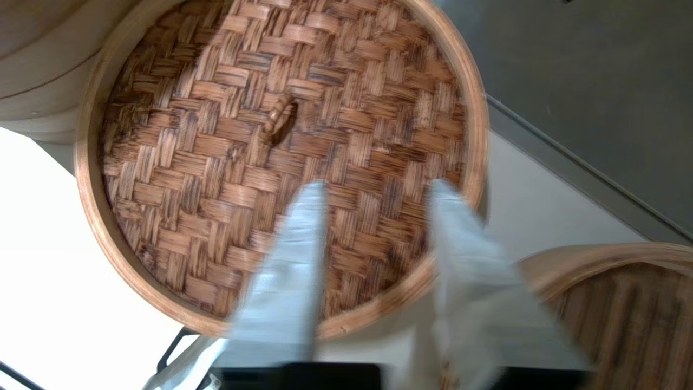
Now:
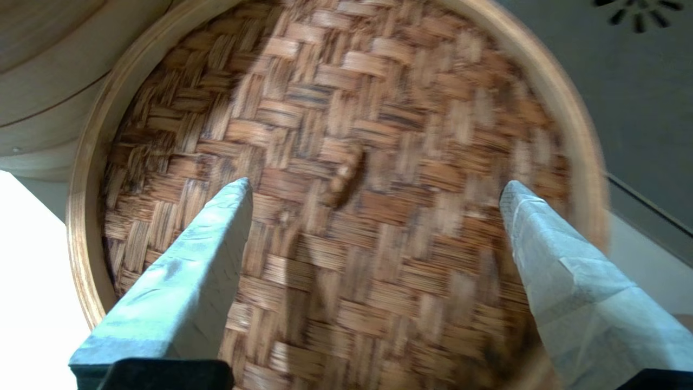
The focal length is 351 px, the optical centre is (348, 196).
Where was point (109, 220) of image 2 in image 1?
[106, 161]
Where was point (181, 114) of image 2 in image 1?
[158, 78]
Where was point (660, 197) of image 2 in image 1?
[588, 150]
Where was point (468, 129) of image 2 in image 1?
[380, 83]
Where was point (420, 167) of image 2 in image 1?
[339, 113]
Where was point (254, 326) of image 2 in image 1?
[213, 235]
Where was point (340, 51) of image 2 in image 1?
[280, 25]
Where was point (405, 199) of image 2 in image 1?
[325, 138]
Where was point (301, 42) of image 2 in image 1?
[250, 19]
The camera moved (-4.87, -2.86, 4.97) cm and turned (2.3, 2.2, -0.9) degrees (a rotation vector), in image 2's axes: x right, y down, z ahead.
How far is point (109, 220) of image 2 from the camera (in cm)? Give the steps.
Match in image 1: (106, 161)
Lens distortion: small
Corrected for the turn = (106, 161) rotated by (-2.3, -2.2, 0.9) degrees = (87, 170)
Parallax in y = 170 - 220 = -50 px
Pixels from centre = 170 - 196 = -26 px
Depth = (focal length × move down - pixels from centre × move ahead) / parallax = (351 × (-2.86) - (-26) × 4.97) / (-50) = (-1003.86 - (-129.22)) / (-50) = -874.64 / (-50) = 17.5 cm
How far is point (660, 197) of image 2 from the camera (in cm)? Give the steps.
Match in image 1: (588, 150)
Lens distortion: small
Corrected for the turn = (588, 150) rotated by (-2.3, -2.2, 0.9) degrees = (568, 169)
Parallax in x = 568 - 660 = -92 px
Pixels from centre = 568 - 348 = 220 px
Depth = (focal length × move right - pixels from centre × move ahead) / parallax = (351 × (-4.87) - 220 × 4.97) / (-92) = (-1709.37 - 1093.4) / (-92) = -2802.77 / (-92) = 30.5 cm
